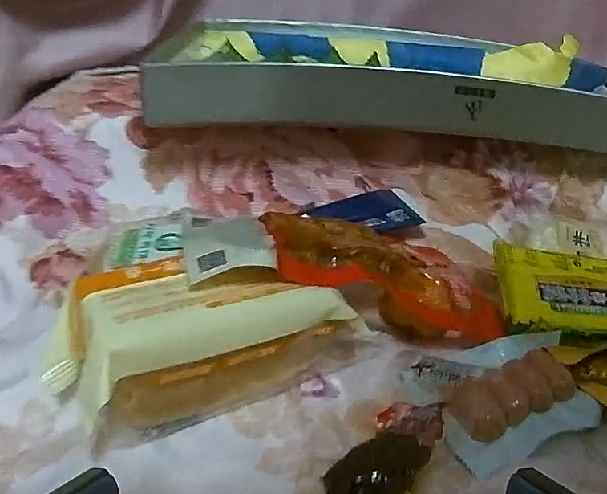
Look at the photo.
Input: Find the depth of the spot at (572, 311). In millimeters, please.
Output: 281
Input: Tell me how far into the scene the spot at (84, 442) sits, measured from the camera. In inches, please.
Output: 8.2
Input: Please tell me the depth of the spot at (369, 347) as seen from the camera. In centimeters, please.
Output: 27.8
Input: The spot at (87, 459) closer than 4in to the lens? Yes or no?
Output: No.
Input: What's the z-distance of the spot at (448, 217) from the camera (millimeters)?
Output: 369
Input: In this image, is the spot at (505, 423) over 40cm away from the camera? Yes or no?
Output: No.
